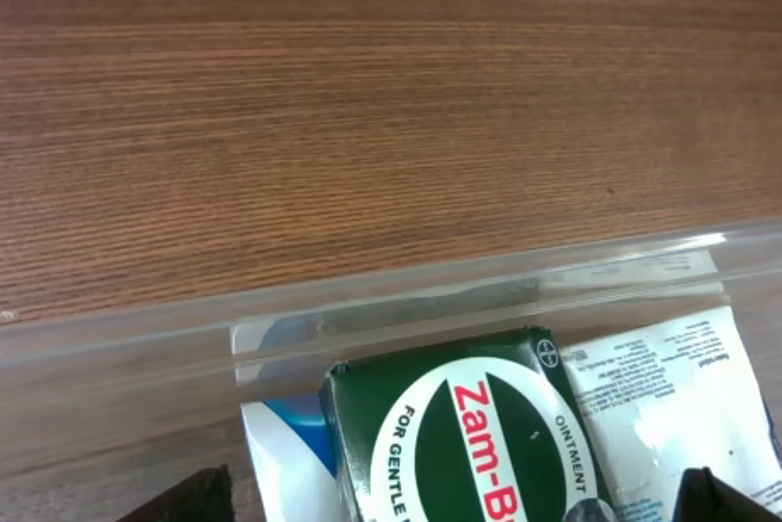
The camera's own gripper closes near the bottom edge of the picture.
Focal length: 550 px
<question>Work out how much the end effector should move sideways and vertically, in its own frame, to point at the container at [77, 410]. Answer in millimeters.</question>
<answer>113 millimeters left; 29 millimeters down</answer>
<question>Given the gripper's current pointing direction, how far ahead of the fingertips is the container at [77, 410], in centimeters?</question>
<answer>6.1 centimeters</answer>
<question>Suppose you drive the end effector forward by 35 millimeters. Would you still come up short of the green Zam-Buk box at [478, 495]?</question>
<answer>no</answer>
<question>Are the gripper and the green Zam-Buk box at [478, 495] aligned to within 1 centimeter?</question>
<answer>no</answer>
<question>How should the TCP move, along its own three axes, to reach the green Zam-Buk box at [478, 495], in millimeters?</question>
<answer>6 millimeters right; 24 millimeters down; 23 millimeters forward</answer>
